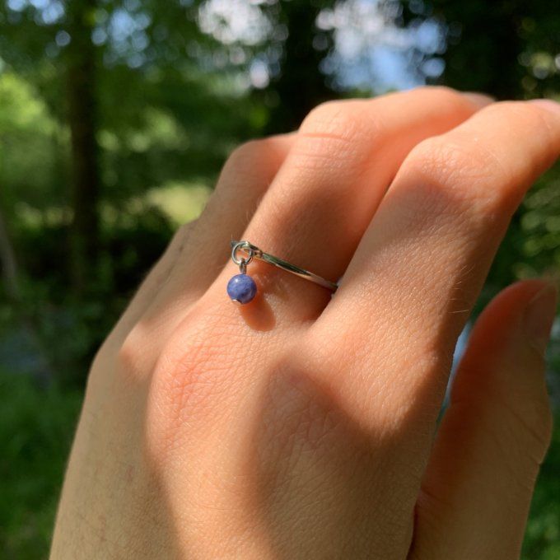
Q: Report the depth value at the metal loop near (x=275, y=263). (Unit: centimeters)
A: 14.1
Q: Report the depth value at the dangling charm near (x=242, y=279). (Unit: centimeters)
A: 13.8
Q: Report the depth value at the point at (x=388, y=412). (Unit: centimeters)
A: 13.0
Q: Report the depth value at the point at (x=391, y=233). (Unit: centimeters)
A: 13.7
